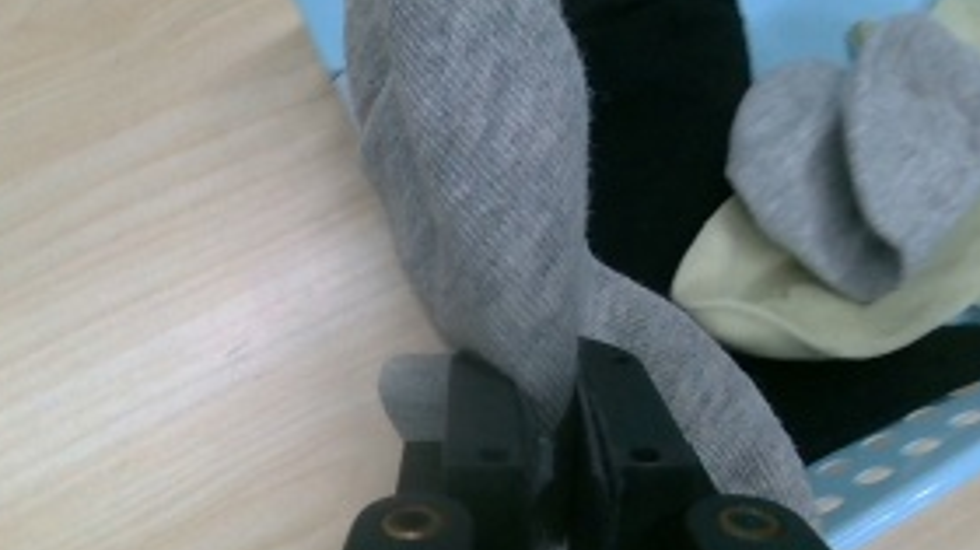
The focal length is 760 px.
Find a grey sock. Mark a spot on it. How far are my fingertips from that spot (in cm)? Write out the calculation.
Where the fingertips would meet: at (530, 404), depth ≈ 11.4 cm
Grey sock: at (869, 152), depth ≈ 22.1 cm
Forward = object depth − fingertip depth = 22.1 − 11.4 = 10.7 cm
Right of the fingertips ≈ 10.8 cm
Down from the fingertips ≈ -6.6 cm
Straight-line distance = √(forward² + right² + down²) = √(10.7² + 10.8² + (-6.6)²) = 16.6 cm
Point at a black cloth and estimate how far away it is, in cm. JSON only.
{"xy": [652, 15], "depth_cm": 23.3}
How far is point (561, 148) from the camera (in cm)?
9.3
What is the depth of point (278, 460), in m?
0.23
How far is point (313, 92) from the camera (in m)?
0.24
